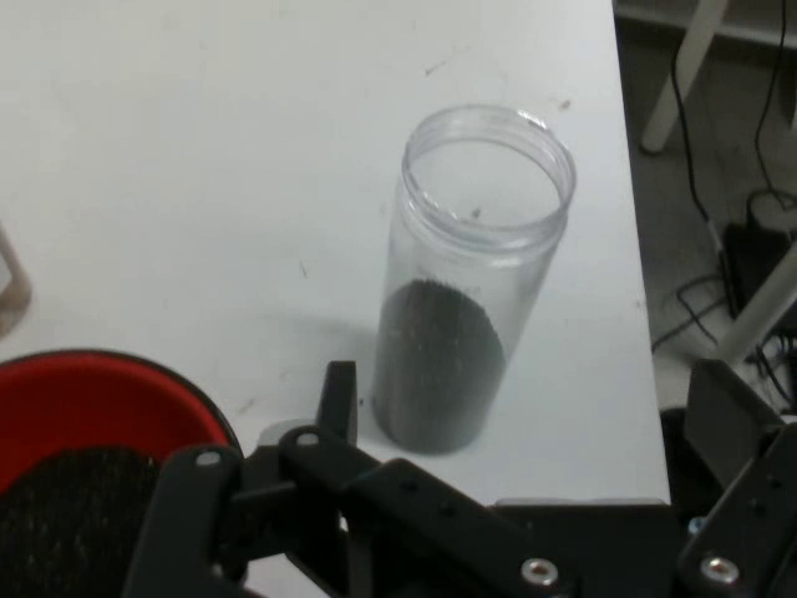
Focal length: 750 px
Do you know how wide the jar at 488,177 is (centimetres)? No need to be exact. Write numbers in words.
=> Six centimetres
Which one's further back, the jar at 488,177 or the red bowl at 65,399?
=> The red bowl
